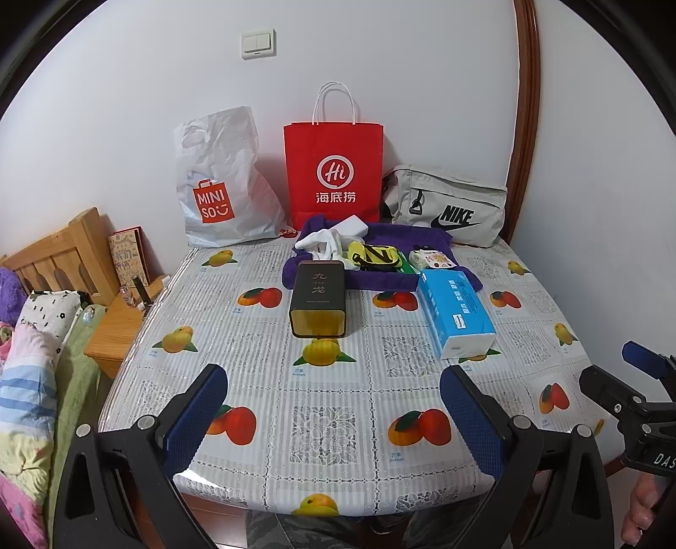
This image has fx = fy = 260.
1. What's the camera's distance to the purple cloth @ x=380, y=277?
Roughly 46.2 cm.
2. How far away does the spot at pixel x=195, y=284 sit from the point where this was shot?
Roughly 49.0 cm.
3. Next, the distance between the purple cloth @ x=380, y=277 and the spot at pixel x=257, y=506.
Roughly 40.6 cm.
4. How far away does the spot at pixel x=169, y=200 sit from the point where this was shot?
Roughly 65.6 cm.
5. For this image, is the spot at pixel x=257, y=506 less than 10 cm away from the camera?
Nope.
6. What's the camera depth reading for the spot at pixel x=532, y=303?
Roughly 45.4 cm.
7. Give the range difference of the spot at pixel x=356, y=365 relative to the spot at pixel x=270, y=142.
Roughly -24.2 cm.
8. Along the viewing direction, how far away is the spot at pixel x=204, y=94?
Roughly 47.8 cm.
